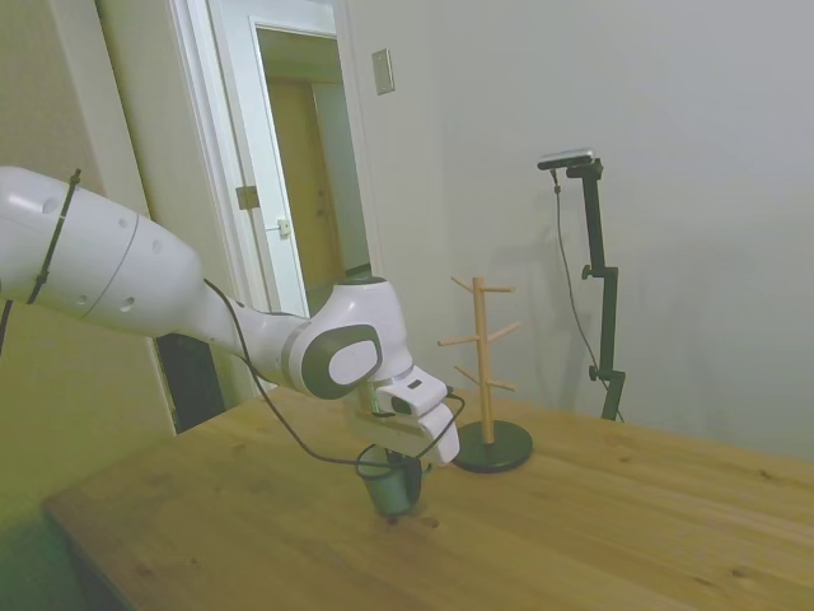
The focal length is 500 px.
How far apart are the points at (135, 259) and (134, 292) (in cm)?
2.8
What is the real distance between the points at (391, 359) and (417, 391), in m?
0.05
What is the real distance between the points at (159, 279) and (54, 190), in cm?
10.2
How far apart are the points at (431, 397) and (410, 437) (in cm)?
7.5
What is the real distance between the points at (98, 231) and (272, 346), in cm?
25.5
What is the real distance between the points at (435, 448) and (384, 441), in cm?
10.2
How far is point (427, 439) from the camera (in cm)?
64.9
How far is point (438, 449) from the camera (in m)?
0.64
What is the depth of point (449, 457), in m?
0.64
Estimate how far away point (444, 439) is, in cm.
63.8
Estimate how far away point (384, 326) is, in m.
0.63
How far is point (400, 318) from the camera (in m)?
0.66
